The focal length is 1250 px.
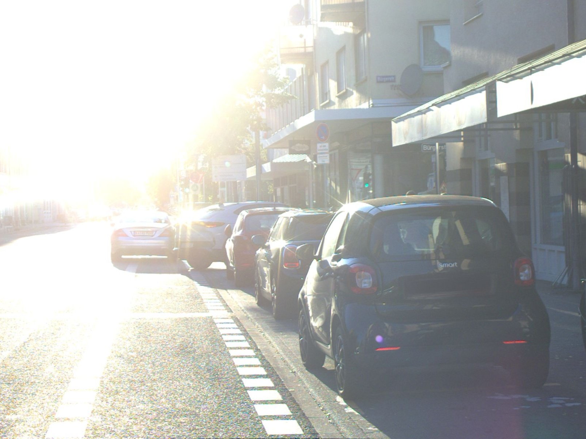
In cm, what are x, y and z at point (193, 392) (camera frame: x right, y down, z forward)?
(-83, 142, 1039)

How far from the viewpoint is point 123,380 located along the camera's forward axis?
434 inches

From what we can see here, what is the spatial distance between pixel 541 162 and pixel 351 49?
68.0ft

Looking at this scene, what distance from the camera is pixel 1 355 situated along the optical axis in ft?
41.9

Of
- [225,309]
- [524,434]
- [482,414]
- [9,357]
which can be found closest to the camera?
[524,434]

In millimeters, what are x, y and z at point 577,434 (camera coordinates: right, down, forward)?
(1871, 1408, 8302)

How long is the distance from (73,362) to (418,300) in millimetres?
4191

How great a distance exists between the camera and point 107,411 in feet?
31.1

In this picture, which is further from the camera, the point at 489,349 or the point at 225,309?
the point at 225,309

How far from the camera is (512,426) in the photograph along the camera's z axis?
8.58 m

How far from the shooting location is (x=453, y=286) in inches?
377

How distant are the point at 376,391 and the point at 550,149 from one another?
12305 mm

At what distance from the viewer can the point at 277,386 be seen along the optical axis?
10.7m

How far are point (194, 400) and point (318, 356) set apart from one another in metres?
1.81

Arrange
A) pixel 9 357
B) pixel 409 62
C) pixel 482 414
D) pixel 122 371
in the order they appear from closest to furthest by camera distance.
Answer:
1. pixel 482 414
2. pixel 122 371
3. pixel 9 357
4. pixel 409 62

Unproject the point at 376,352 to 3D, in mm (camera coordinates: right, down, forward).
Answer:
(622, 987, 9391)

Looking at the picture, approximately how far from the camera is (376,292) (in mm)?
9565

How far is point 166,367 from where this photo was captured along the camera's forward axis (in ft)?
39.3

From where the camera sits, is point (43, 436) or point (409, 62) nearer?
point (43, 436)

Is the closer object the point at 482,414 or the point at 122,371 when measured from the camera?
the point at 482,414

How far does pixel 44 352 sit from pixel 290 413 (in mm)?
4466

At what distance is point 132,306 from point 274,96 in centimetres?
1821

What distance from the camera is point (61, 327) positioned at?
51.2 ft
